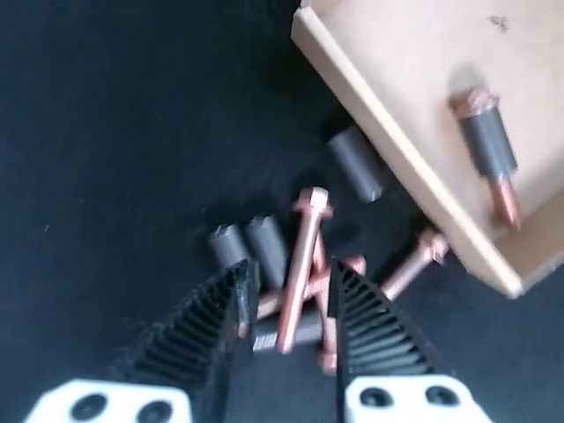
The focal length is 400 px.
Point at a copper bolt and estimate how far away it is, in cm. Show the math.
Position in the image: (312, 203)
Opposite edges: (278, 327), (319, 188)
Size in pixels = sqrt((319 - 278)**2 + (327 - 188)**2) = 145 px
Actual size ~ 7.9 cm
Distance from the camera = focal length * actual size / size in pixels = 400 * 7.9 / 145 = 21.8 cm
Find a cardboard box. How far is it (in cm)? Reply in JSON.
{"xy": [392, 59], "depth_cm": 20.7}
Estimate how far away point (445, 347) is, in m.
0.233
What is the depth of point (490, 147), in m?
0.204
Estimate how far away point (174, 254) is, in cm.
21.7
